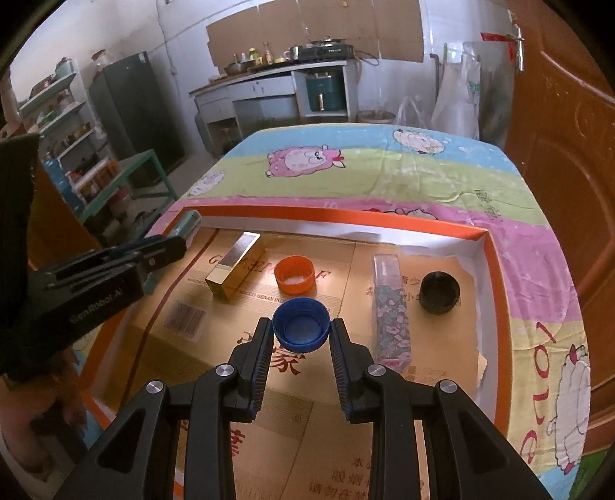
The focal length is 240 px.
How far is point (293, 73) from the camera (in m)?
1.10
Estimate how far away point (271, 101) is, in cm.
155.1
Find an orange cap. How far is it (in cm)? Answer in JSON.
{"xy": [296, 273], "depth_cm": 18.2}
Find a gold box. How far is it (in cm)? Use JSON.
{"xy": [235, 264], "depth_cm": 18.0}
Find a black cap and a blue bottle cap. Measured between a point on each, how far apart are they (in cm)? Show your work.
Black cap: pixel (439, 290), depth ≈ 14.3 cm
Blue bottle cap: pixel (301, 325), depth ≈ 12.2 cm
Difference in the image plane ≈ 9.5 cm
Depth difference = 14.3 − 12.2 = 2.1 cm
Distance = √(difference in the image plane² + depth difference²) = √(9.5² + 2.1²) = 9.7 cm
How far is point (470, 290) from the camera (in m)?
0.15
